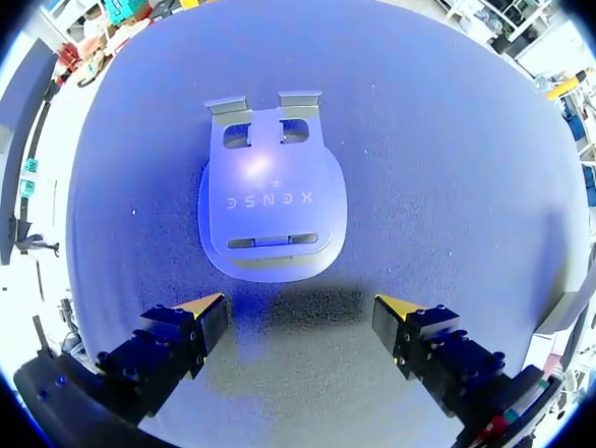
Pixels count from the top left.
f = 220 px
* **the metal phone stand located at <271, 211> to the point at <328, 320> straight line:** 69mm
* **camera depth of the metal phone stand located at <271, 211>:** 98mm
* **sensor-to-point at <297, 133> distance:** 109mm
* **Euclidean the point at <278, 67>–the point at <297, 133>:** 65mm
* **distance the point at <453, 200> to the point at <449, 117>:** 71mm
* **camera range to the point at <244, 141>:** 105mm
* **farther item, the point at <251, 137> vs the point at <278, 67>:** The point at <278, 67>
